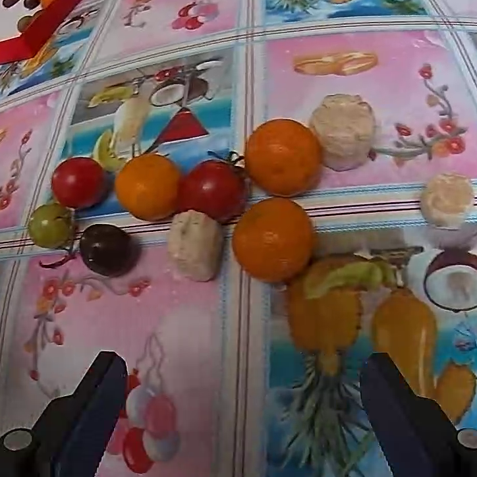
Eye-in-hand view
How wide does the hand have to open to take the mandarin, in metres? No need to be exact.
0.03 meters.

